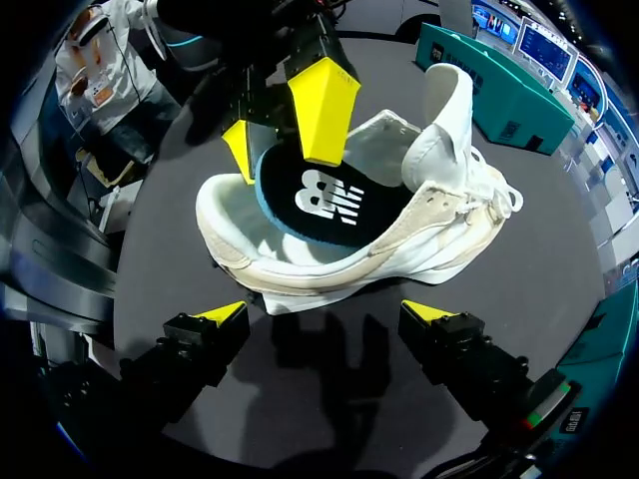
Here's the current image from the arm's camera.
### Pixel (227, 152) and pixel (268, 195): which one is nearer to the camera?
pixel (268, 195)

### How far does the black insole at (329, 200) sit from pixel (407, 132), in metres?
0.067

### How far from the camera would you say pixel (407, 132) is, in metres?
0.114

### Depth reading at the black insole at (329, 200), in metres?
0.109

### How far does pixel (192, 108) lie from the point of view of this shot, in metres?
0.346

